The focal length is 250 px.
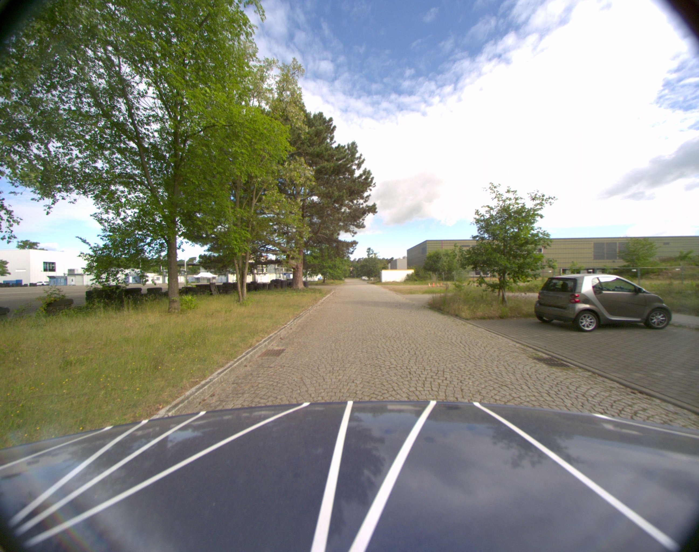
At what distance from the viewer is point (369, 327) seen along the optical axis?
26.5ft

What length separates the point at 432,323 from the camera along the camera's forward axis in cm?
905

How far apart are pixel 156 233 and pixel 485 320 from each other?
11.4m

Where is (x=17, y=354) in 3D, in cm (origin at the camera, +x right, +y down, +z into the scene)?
(-573, 130, 421)

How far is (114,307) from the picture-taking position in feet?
30.9

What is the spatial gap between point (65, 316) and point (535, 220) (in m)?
17.0

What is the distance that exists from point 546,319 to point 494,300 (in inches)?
127

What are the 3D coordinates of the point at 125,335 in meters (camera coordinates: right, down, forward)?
(-5.48, 1.40, 5.98)

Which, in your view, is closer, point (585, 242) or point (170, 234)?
point (170, 234)

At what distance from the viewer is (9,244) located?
19.4ft

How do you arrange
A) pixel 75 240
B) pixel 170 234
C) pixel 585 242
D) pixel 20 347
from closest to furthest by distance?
1. pixel 20 347
2. pixel 170 234
3. pixel 75 240
4. pixel 585 242

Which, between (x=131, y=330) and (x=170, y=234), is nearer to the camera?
(x=131, y=330)

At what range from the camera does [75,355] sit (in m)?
4.24

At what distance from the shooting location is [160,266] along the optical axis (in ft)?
29.1

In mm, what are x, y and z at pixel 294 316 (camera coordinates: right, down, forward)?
(-2237, 1500, 9652)

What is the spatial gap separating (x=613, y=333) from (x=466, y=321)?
3.83 m

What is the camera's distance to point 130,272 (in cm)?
986

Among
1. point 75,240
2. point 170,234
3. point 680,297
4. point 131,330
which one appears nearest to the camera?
point 131,330

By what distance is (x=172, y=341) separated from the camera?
5.56 metres

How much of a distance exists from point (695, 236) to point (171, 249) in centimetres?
10589

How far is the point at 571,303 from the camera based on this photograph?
6753 millimetres

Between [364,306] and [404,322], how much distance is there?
529 centimetres

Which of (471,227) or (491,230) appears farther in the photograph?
(471,227)
